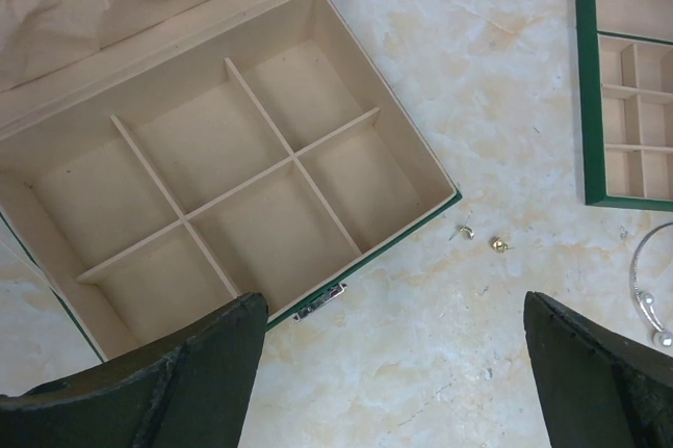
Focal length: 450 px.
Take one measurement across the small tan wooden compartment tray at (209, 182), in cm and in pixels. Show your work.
Physical span: about 22.6 cm
Edges: (42, 268), (364, 52)
Span in pixels = sqrt((364 - 42)^2 + (268 - 52)^2) = 388 px
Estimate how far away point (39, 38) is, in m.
0.230
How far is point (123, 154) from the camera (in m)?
0.303
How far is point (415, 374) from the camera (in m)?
0.333
